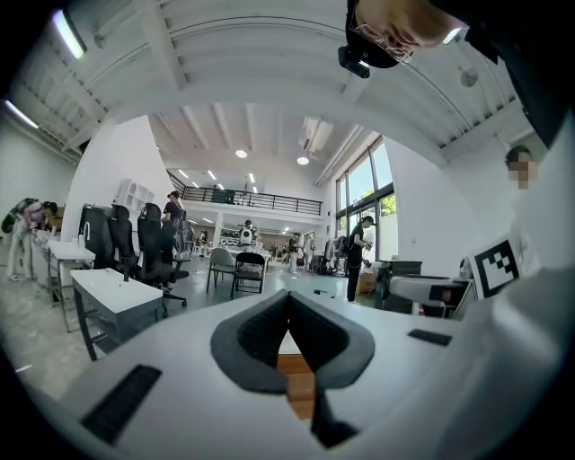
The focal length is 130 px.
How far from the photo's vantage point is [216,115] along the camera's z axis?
396.0 centimetres

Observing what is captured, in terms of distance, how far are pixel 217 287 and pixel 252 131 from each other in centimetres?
556.7

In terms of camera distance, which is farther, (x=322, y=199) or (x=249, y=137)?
(x=322, y=199)

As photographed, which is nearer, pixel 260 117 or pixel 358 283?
pixel 358 283

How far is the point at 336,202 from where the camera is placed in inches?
228.02

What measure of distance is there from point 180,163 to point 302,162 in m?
5.965

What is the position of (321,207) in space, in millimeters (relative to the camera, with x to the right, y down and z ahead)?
(1623, -1007, 6496)

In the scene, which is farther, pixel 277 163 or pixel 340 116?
pixel 277 163

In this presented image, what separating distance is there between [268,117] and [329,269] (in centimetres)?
603.3

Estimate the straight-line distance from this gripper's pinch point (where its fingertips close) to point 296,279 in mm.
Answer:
3872

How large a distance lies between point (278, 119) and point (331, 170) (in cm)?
301.8

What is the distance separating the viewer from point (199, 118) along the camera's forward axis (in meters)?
3.919

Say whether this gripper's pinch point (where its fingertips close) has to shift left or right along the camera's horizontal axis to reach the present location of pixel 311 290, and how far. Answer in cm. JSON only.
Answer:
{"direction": "right", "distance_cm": 49.7}

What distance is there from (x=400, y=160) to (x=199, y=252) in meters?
7.505

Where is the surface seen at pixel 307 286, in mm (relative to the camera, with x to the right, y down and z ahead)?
(474, 1420, 3107)

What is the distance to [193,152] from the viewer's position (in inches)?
213.33

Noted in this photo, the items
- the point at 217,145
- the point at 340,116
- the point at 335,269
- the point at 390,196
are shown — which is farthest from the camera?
the point at 217,145

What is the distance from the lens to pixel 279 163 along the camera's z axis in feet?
20.514

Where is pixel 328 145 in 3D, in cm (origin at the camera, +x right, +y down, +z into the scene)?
(160.3, -325.4, 480.8)

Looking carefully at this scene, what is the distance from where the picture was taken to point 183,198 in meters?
5.516

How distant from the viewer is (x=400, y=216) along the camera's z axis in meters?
2.305

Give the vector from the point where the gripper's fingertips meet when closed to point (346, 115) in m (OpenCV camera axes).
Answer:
(0.601, -1.229, 1.004)

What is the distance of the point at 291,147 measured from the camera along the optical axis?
17.861ft

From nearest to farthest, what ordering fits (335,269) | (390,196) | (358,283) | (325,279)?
(358,283)
(390,196)
(325,279)
(335,269)

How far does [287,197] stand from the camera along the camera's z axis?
20.547 feet

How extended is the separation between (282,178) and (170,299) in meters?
6.158

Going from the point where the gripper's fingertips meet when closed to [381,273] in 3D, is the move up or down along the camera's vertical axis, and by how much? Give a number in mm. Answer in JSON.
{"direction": "down", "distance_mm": 681}
